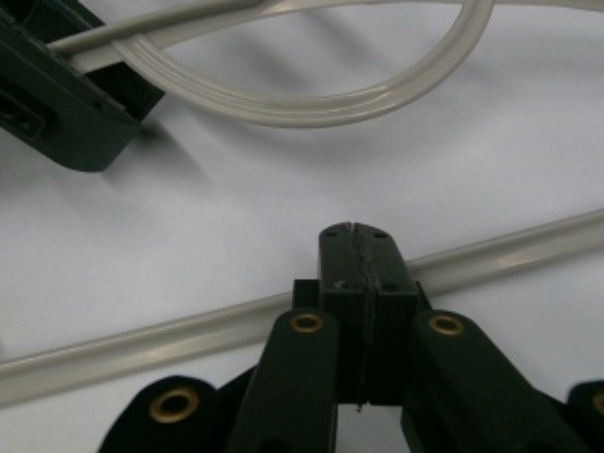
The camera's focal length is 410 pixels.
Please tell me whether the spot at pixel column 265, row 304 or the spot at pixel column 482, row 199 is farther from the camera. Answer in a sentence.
The more distant is the spot at pixel column 482, row 199.

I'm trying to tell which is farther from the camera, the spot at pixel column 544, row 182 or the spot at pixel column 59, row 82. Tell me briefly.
Looks like the spot at pixel column 544, row 182.

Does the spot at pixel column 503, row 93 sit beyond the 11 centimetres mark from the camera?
Yes.

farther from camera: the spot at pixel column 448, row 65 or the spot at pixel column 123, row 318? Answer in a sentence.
It would be the spot at pixel column 123, row 318.

